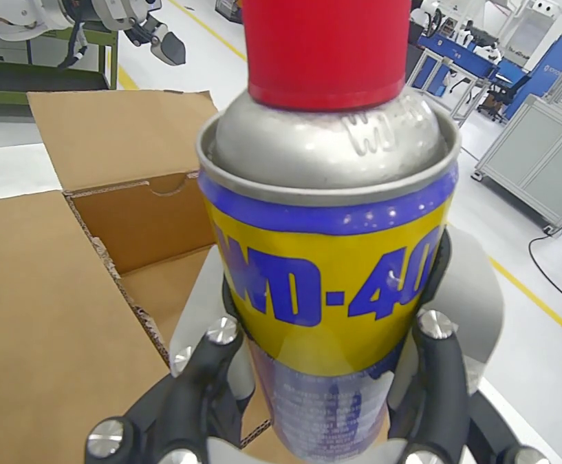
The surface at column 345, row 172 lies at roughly 6.1cm from the camera.
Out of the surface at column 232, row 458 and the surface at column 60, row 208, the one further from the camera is the surface at column 60, row 208.
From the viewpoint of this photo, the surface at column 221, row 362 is 8.2cm away.
